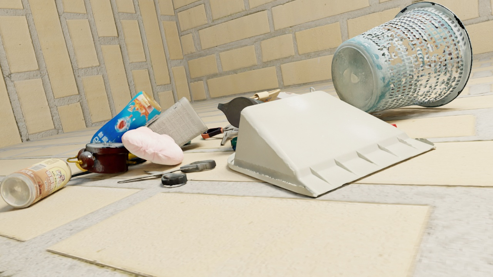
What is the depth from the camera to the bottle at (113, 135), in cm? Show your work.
Opposite edges: (85, 172), (159, 104)
Physical span parallel to the image plane ~ 22.0 cm
Span in pixels = sqrt((159 - 85)**2 + (172 - 104)**2) = 100 px
Focal length ~ 350 px
Distance from the camera = focal length * physical span / span in pixels = 350 * 22.0 / 100 = 77.0 cm
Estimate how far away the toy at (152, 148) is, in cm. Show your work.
Opposite edges: (123, 134), (183, 158)
Physical span parallel to the image plane ~ 12.9 cm
Span in pixels = sqrt((183 - 123)**2 + (158 - 134)**2) = 65 px
Distance from the camera = focal length * physical span / span in pixels = 350 * 12.9 / 65 = 69.5 cm
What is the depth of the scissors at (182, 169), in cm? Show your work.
Opposite edges: (117, 182), (215, 167)
Physical span parallel to the image plane ~ 16.5 cm
Span in pixels = sqrt((215 - 117)**2 + (182 - 167)**2) = 99 px
Distance from the camera = focal length * physical span / span in pixels = 350 * 16.5 / 99 = 58.3 cm
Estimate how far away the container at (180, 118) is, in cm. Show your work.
Opposite edges: (149, 129), (188, 100)
Physical span parallel to the image plane ~ 11.2 cm
Span in pixels = sqrt((188 - 149)**2 + (129 - 100)**2) = 49 px
Distance from the camera = focal length * physical span / span in pixels = 350 * 11.2 / 49 = 80.0 cm
